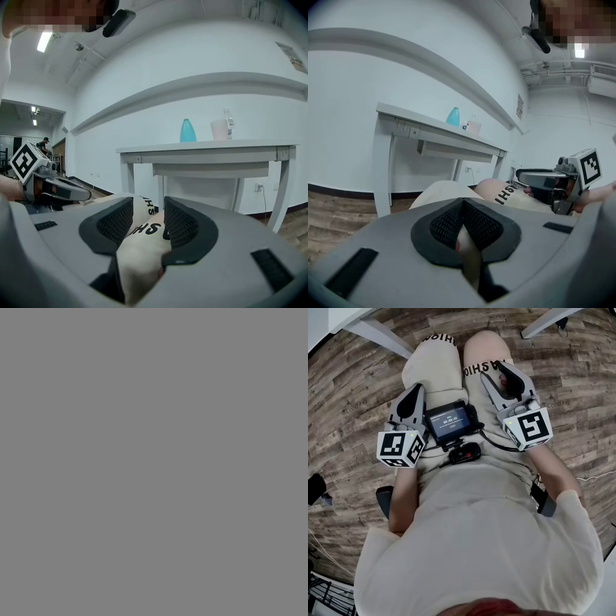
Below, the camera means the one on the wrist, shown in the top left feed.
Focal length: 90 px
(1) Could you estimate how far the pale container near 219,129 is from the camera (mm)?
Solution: 352
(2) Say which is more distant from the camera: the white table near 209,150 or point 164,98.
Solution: point 164,98
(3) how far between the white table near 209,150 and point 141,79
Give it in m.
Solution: 1.213
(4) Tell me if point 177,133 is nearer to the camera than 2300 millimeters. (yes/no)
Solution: Yes
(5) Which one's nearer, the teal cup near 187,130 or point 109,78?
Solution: teal cup near 187,130
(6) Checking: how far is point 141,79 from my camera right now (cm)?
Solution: 97.0
